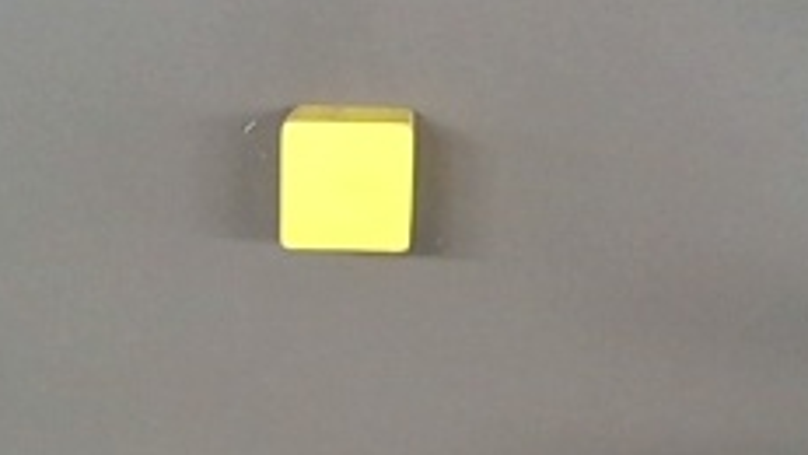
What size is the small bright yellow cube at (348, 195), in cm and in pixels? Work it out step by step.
Actual span ≈ 5.4 cm
Edges: (348, 110), (348, 253)
Span in pixels = 253 - 110 = 143 px
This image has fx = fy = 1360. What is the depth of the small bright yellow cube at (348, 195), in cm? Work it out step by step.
Distance = focal length × actual span / span in pixels = 1360 × 5.4 / 143 = 51.4 cm
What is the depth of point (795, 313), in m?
0.573
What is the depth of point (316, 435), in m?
0.588
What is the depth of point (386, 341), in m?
0.579
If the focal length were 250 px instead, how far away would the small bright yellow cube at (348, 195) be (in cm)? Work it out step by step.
Distance = focal length × actual span / span in pixels = 250 × 5.4 / 143 = 9.4 cm
